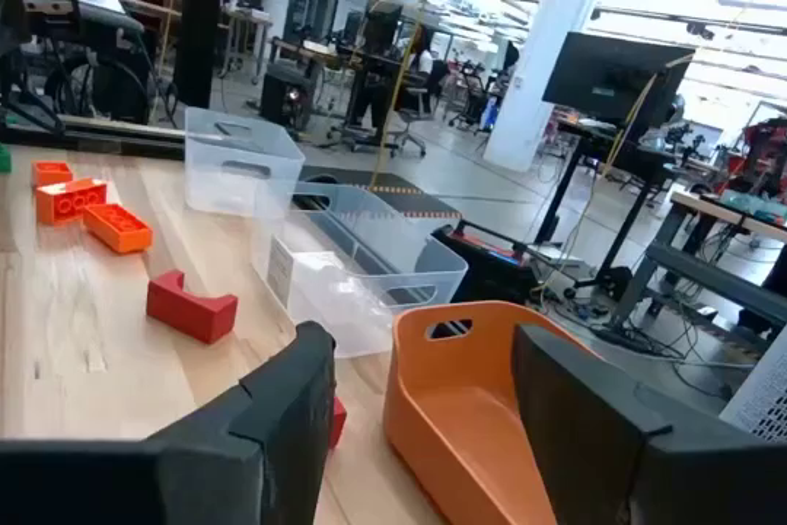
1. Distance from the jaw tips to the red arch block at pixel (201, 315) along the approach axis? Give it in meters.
0.214 m
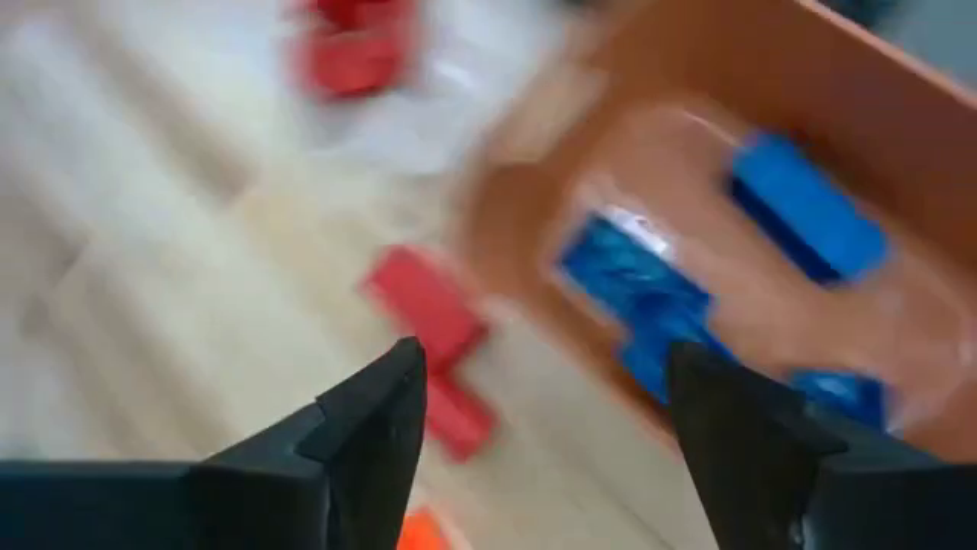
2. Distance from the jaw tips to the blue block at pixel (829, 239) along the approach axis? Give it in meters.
0.081 m
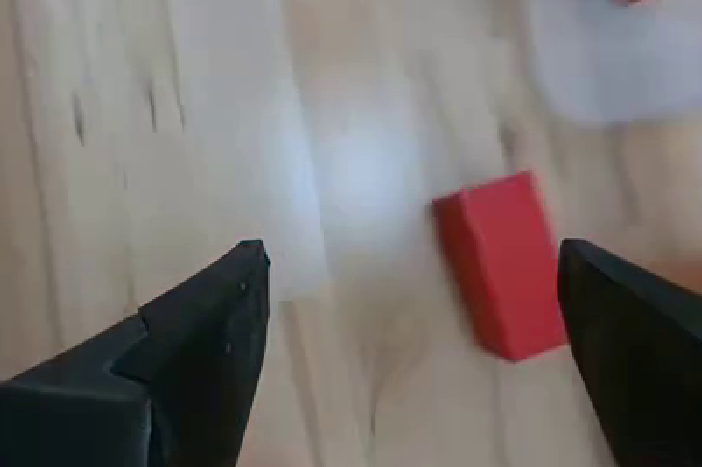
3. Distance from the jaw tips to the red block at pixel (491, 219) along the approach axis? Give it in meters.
0.081 m
